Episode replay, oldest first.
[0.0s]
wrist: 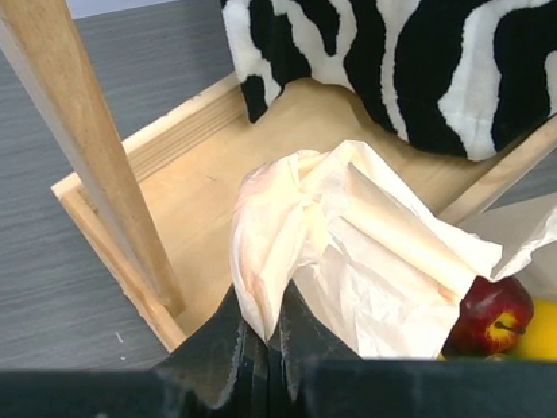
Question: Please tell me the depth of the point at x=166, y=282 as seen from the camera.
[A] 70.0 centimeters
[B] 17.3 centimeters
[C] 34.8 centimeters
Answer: [C]

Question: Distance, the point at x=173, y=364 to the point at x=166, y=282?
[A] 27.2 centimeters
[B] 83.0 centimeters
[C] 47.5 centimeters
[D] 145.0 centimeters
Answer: [A]

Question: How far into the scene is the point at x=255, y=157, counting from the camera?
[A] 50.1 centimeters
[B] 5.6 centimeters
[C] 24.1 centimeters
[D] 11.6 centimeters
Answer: [A]

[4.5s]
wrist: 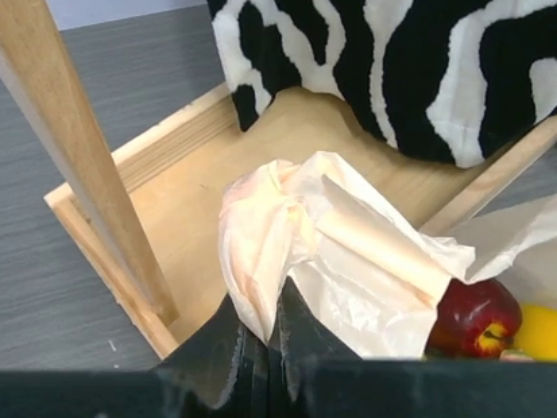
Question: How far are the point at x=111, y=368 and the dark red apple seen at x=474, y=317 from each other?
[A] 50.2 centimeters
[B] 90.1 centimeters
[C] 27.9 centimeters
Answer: [C]

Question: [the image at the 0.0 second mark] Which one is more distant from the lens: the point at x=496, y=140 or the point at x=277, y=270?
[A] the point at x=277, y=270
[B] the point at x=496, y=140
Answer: [B]

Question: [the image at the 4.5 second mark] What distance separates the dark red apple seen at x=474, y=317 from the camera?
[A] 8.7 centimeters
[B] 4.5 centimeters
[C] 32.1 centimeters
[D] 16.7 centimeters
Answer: [C]

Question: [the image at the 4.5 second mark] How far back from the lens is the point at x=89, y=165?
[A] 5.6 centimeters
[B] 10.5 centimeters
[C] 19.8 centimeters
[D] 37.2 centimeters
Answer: [C]

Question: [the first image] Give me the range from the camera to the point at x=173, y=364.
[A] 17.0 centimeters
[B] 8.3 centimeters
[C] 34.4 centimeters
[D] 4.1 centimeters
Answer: [B]

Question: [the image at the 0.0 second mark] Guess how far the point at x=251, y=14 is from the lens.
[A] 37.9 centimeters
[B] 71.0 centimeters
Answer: [A]

